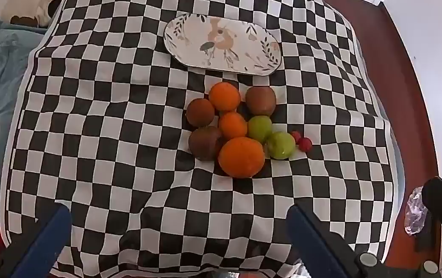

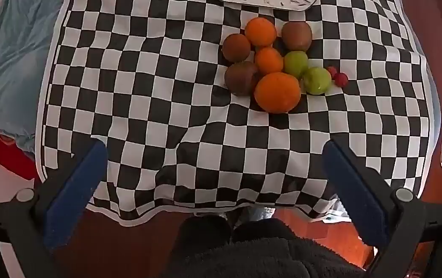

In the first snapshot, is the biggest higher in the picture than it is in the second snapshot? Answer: no
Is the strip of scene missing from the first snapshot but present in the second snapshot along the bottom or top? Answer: bottom
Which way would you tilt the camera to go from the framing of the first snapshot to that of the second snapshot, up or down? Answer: down
